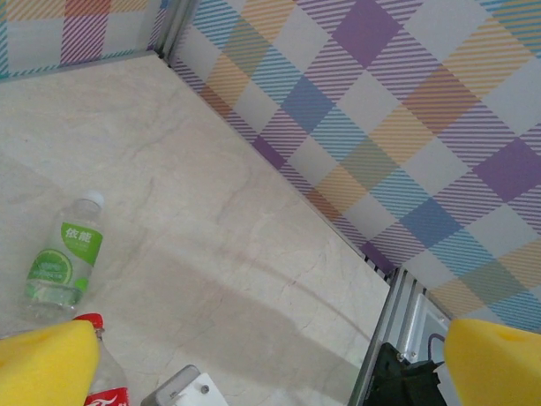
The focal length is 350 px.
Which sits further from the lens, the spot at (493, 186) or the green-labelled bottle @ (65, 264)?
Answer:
spot at (493, 186)
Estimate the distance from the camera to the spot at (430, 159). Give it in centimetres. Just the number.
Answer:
65.1
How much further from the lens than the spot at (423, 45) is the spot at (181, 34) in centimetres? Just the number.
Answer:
19.6
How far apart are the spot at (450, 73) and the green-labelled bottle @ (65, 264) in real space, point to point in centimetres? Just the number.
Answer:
62.1
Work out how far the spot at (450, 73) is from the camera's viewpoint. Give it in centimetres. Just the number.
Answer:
57.2
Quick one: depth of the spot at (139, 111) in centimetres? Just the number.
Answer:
62.5
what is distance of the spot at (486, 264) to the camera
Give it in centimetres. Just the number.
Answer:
69.2
